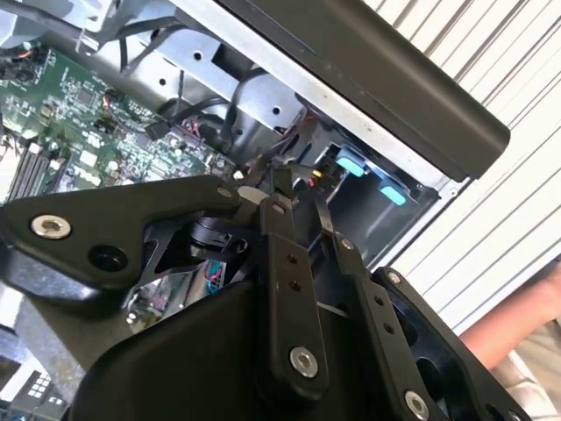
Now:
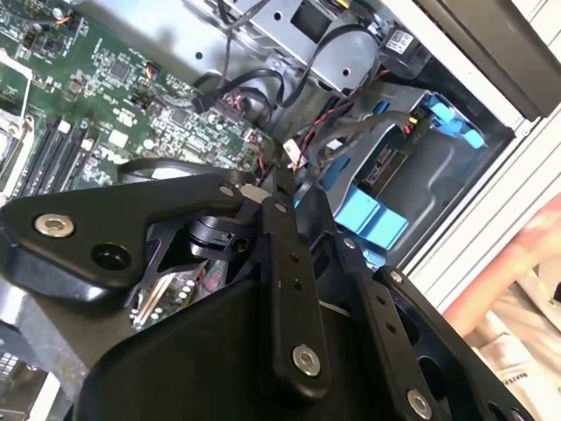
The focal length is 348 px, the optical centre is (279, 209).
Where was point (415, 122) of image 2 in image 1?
[319, 175]
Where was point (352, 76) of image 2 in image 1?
[284, 115]
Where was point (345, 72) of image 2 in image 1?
[276, 110]
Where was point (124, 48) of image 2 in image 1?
[88, 76]
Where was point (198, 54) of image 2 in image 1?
[161, 81]
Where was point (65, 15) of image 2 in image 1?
[31, 48]
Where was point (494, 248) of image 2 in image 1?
[502, 290]
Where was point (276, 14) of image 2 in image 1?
[196, 54]
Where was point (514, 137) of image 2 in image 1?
[439, 197]
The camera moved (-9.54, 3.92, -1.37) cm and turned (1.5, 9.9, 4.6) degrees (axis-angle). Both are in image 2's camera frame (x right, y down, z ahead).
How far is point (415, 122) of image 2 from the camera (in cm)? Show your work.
Same point in image 1: (319, 175)
Lens distortion: small
Corrected for the turn = (319, 175) rotated by (-1.5, -9.9, -4.6) degrees = (256, 184)
Parallax in x = 256 − 415 = -159 px
Pixels from centre = 256 − 279 = -23 px
Depth = (focal length × move right − pixels from centre × move ahead) / parallax = (348 × (-9.54) − (-23) × (-1.37)) / (-159) = (-3319.92 − 31.51) / (-159) = -3351.43 / (-159) = 21.1 cm
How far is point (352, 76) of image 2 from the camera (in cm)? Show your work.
Same point in image 1: (284, 115)
Lens distortion: small
Corrected for the turn = (284, 115) rotated by (-1.5, -9.9, -4.6) degrees = (216, 126)
Parallax in x = 216 − 352 = -136 px
Pixels from centre = 216 − 279 = -63 px
Depth = (focal length × move right − pixels from centre × move ahead) / parallax = (348 × (-9.54) − (-63) × (-1.37)) / (-136) = (-3319.92 − 86.31) / (-136) = -3406.23 / (-136) = 25.0 cm
